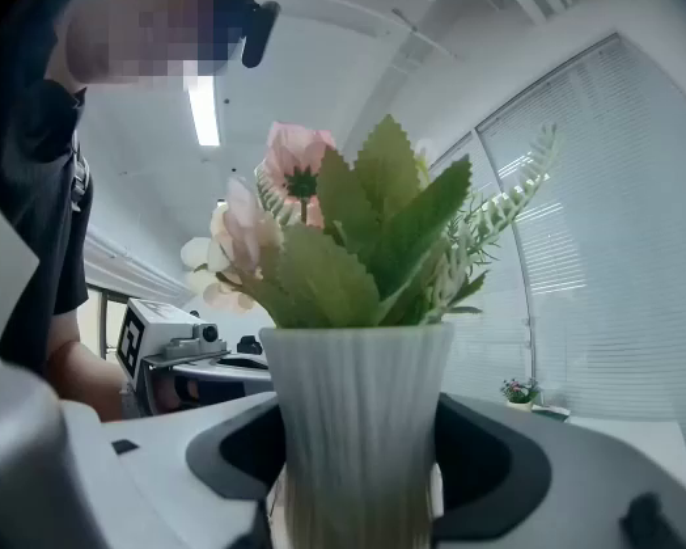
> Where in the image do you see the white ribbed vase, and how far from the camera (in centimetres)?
(x=358, y=422), 6 cm
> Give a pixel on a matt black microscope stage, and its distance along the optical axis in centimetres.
I can't tell, because I don't see any matt black microscope stage.
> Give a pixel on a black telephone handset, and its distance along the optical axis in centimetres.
No black telephone handset in view, so I can't say.
